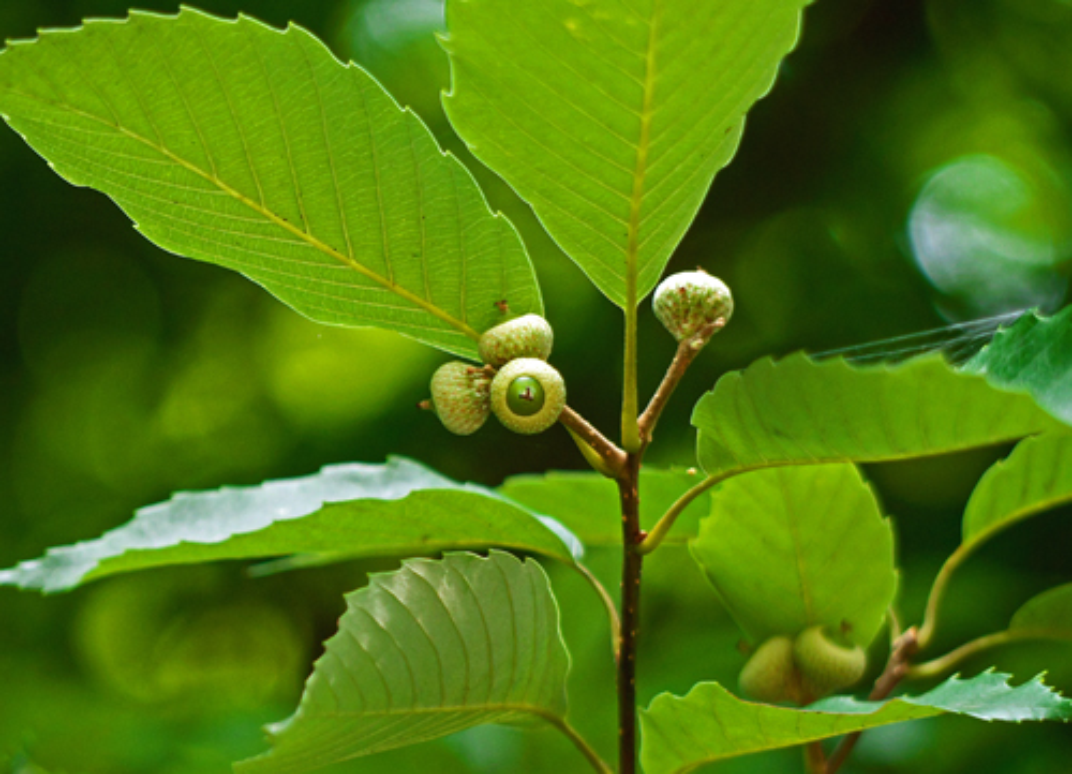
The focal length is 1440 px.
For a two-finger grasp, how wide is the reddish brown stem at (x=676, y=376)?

0.3 cm

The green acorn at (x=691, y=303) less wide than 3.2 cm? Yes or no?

Yes

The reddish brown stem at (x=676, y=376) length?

2.7 cm

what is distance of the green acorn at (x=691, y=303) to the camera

27.2 cm

